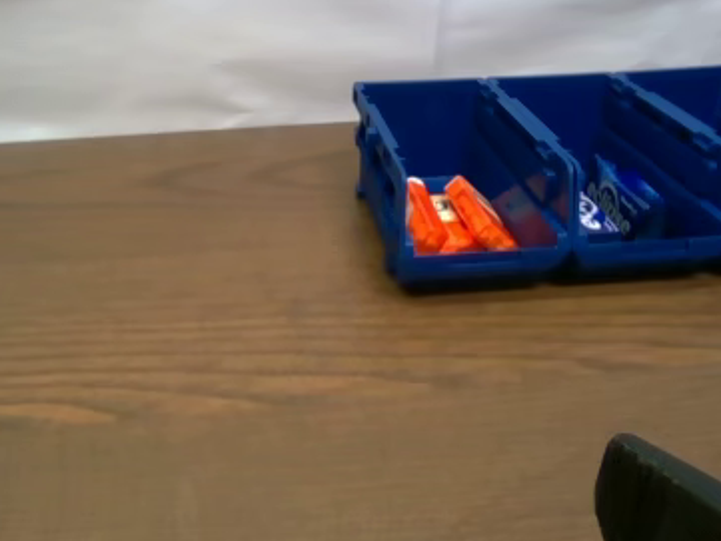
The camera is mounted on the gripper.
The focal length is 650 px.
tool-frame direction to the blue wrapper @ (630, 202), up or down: down
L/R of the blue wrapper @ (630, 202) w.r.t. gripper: right
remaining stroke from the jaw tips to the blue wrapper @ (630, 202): 32.0cm
